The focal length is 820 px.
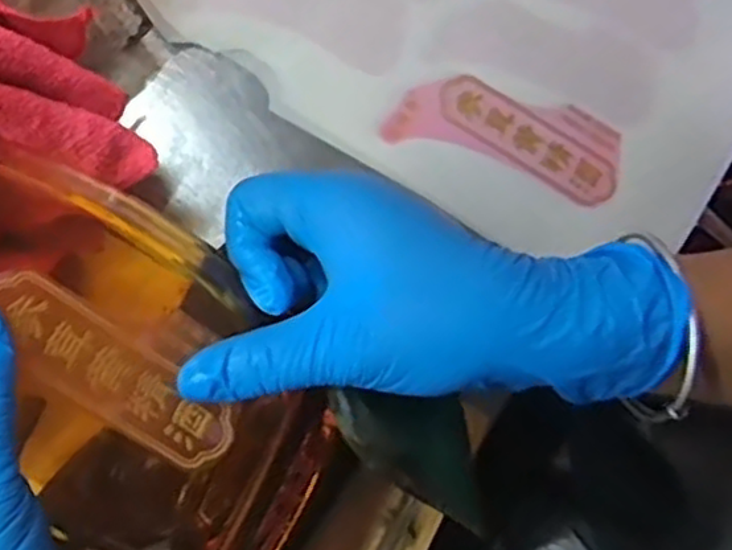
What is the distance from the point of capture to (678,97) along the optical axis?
1.345 ft

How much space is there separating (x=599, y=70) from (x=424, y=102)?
0.278 feet

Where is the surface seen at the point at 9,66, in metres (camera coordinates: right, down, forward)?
(-0.121, -0.071, 0.257)

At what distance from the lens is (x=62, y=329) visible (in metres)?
0.245

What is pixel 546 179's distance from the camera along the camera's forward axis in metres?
0.401

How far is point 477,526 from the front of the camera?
29.3 cm

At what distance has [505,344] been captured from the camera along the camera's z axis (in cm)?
26.1

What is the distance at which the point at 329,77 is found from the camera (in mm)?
386

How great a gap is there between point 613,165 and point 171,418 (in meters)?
0.248

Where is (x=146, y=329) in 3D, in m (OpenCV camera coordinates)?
(-0.072, 0.018, 0.261)

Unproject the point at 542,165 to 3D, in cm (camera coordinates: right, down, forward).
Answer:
(8.0, -5.2, 40.1)

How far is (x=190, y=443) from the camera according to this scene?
0.868ft

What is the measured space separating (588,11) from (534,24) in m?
0.027

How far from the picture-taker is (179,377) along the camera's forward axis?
0.259 meters

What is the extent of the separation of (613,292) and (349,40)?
0.185 meters

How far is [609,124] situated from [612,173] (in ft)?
0.077

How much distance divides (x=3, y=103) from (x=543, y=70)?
0.258 metres

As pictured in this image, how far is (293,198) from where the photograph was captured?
27.9 centimetres
